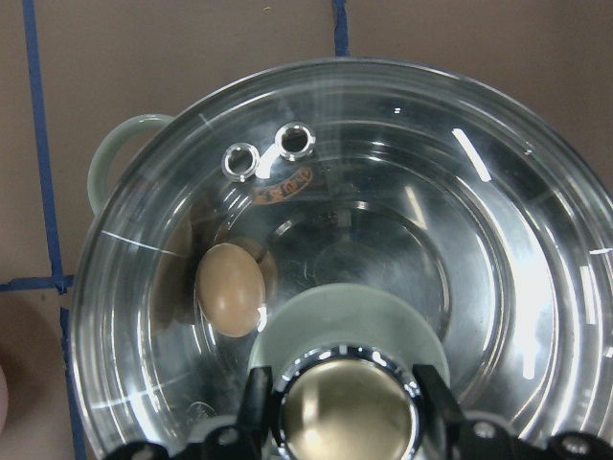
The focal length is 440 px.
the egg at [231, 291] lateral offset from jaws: left by 5.8 centimeters
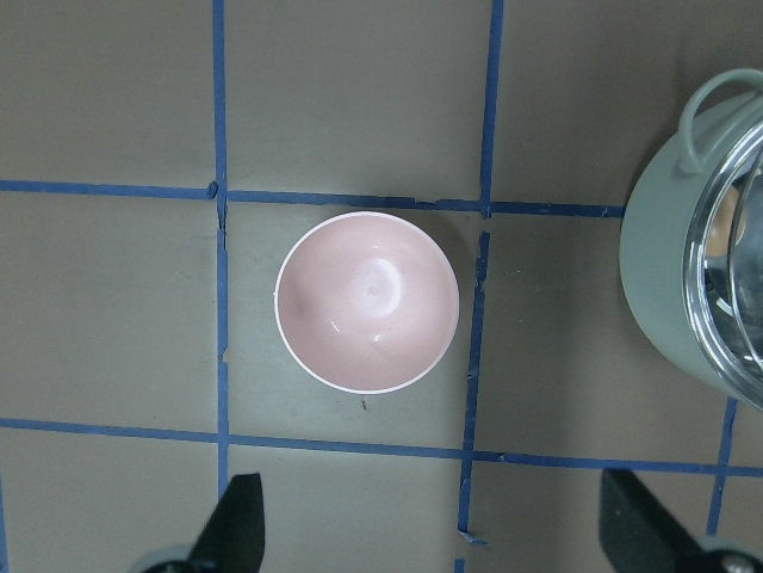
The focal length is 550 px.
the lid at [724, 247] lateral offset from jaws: right by 22.5 centimeters
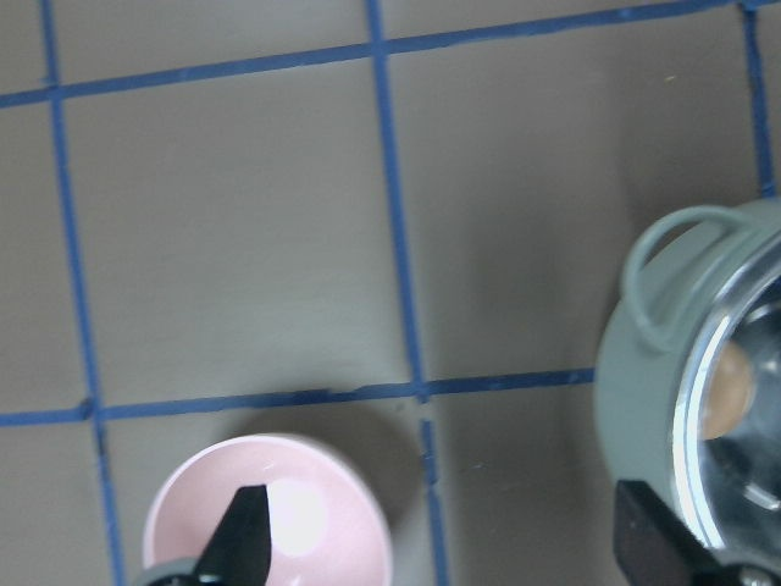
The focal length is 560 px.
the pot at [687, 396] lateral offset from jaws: right by 13.1 centimeters
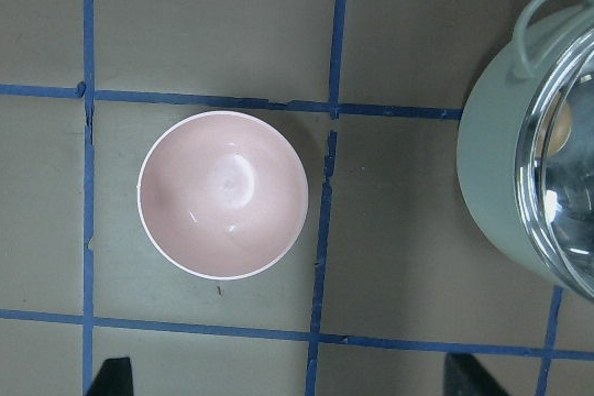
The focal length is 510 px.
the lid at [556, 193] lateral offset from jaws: right by 26.3 centimeters
